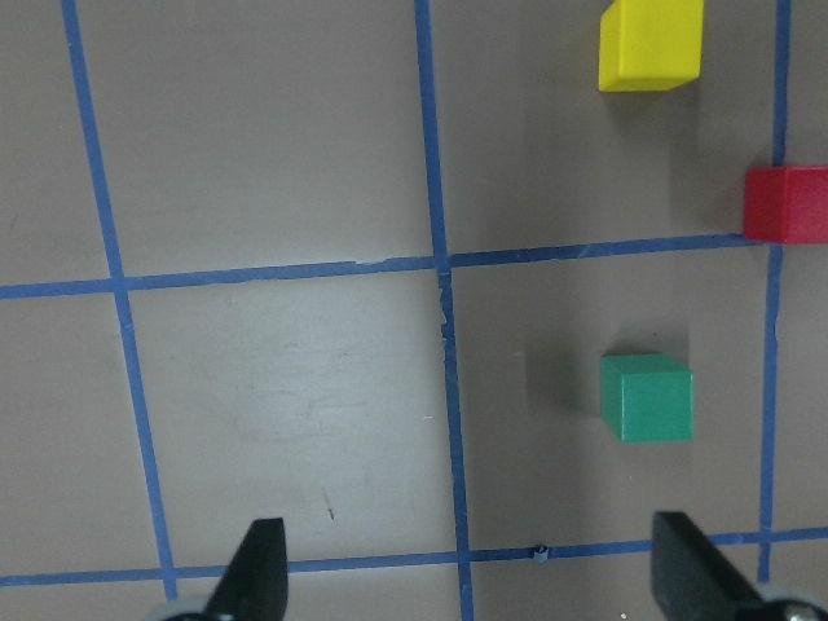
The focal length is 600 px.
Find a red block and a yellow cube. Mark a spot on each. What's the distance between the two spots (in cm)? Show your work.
Red block: pixel (785, 197), depth ≈ 38.0 cm
Yellow cube: pixel (651, 38), depth ≈ 36.2 cm
Gap in the image plane ≈ 13.1 cm
Depth gap = 38.0 - 36.2 = 1.8 cm
Total distance = sqrt(gap in the image plane^2 + depth gap^2) = sqrt(13.1^2 + 1.8^2) = 13.2 cm
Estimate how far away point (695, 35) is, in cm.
36.2
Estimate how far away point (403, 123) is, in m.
0.42
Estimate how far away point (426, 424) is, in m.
0.46
